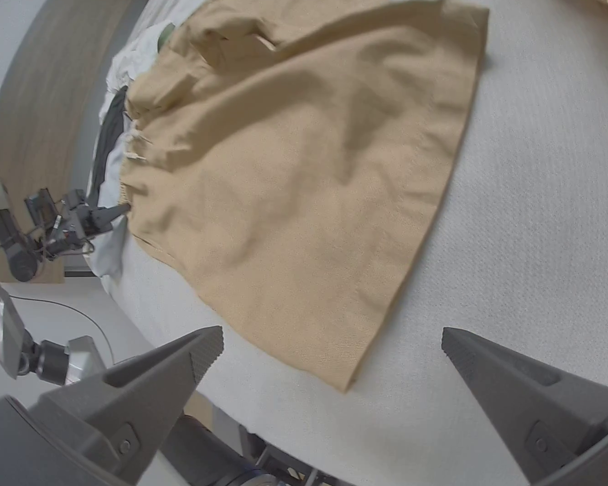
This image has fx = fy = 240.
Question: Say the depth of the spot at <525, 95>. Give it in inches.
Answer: 2.7 inches.

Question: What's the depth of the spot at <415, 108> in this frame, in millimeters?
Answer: 101 millimeters.

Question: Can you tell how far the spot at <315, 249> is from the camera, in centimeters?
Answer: 14.8 centimeters.

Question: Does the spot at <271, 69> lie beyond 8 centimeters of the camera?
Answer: Yes.

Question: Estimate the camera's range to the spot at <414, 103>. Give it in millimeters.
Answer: 100 millimeters.

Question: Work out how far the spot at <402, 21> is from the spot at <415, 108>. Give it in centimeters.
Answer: 4.9 centimeters.

